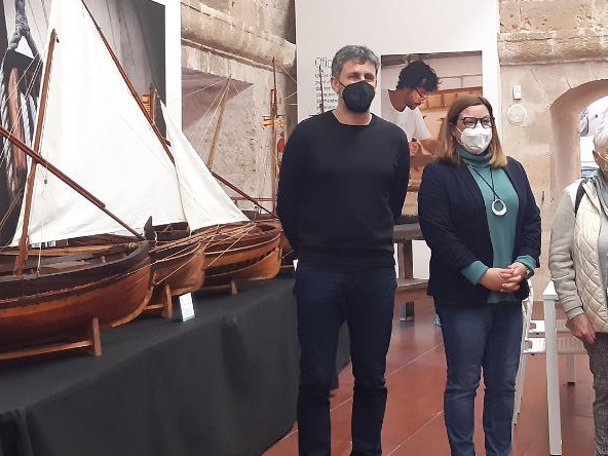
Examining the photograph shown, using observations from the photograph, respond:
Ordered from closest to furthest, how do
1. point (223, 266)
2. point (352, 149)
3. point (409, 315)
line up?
point (352, 149) < point (223, 266) < point (409, 315)

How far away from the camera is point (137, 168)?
12.0ft

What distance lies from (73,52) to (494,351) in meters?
1.82

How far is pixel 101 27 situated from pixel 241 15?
3525mm

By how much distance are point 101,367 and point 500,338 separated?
1.41 meters

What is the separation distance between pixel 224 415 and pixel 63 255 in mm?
851

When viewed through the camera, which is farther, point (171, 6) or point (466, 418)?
point (171, 6)

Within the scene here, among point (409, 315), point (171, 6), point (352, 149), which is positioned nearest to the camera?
point (352, 149)

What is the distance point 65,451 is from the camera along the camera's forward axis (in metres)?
2.56

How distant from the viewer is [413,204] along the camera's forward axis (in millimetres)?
9376

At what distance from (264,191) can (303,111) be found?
3.71ft

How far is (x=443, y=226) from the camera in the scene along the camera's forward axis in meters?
3.35

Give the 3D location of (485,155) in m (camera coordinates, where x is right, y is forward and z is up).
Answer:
(0.66, 3.42, 0.26)

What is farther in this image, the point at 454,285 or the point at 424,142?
the point at 424,142

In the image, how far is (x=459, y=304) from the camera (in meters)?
3.39

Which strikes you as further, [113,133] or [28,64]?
[28,64]

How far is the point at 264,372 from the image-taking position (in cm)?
418

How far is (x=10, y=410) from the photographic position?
240 cm

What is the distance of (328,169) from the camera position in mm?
3239

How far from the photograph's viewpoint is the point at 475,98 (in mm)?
3422

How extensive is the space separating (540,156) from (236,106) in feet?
9.55

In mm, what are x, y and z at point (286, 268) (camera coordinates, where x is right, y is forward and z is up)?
(-91, 5198, -213)

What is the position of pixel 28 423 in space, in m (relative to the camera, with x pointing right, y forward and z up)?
(-0.66, 2.43, -0.47)
